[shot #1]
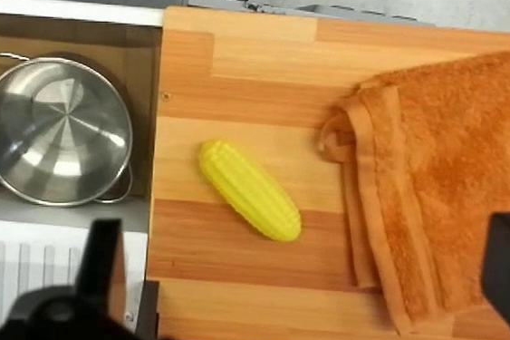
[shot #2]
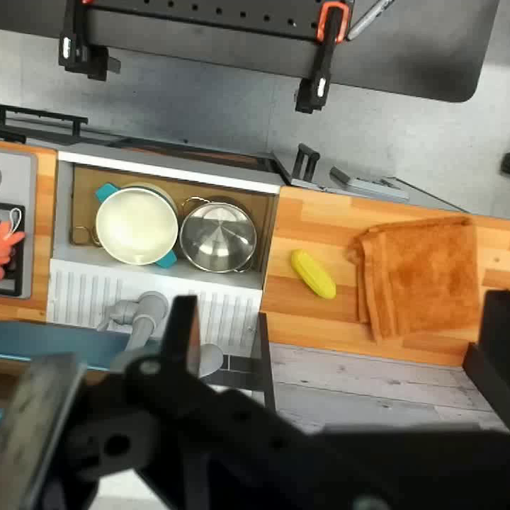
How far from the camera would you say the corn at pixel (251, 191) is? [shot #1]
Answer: About 45.5 cm.
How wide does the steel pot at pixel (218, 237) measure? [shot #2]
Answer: About 12.4 cm.
